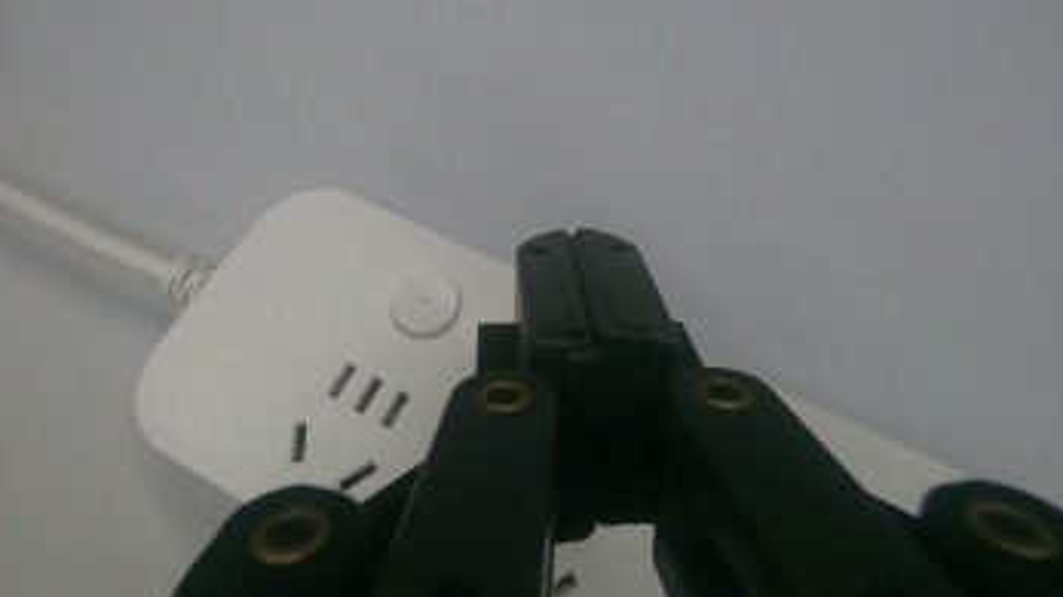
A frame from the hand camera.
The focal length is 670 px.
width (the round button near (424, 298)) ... 1.4 cm
